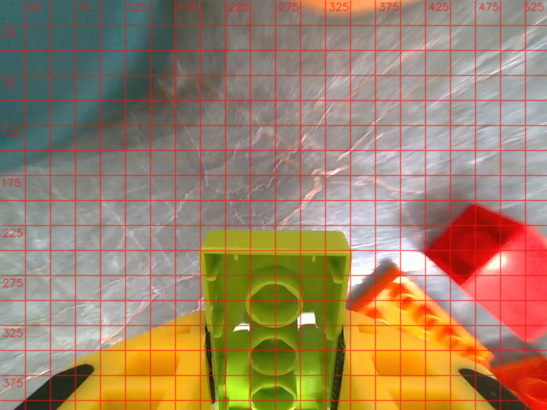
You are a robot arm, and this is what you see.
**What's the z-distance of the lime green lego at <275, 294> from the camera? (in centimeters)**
~7.6 cm.

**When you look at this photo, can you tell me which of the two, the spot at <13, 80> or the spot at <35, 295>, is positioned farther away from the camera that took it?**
The spot at <35, 295>.

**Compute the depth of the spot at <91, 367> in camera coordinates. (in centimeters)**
~6.2 cm.

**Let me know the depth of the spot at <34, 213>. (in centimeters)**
~14.1 cm.

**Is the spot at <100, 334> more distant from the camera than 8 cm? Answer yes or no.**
Yes.

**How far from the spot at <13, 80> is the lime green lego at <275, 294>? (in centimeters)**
~12.7 cm.

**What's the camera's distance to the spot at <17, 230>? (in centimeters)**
~14.3 cm.

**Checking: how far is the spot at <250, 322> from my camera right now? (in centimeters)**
~8.0 cm.

